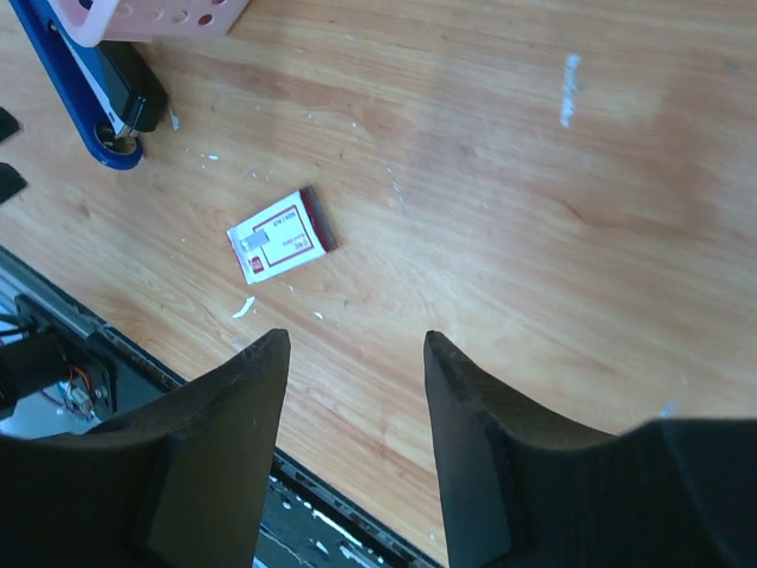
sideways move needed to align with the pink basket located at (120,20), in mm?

For the pink basket located at (120,20): 104 mm left.

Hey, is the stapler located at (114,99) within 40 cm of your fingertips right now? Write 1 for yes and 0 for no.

1

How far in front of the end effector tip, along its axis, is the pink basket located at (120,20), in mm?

The pink basket located at (120,20) is 132 mm ahead.

